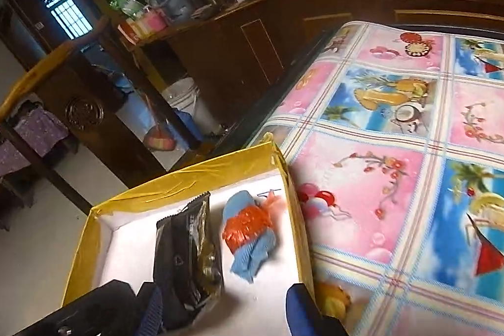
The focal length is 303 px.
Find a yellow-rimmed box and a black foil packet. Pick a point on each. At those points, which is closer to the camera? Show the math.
Yellow-rimmed box: pixel (188, 178), depth: about 30.9 cm
Black foil packet: pixel (186, 264), depth: about 23.5 cm
Compare the depths: 23.5 < 30.9
Closer to the camera: black foil packet
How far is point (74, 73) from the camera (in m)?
0.685
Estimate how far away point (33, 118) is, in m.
2.944
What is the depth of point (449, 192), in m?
0.204
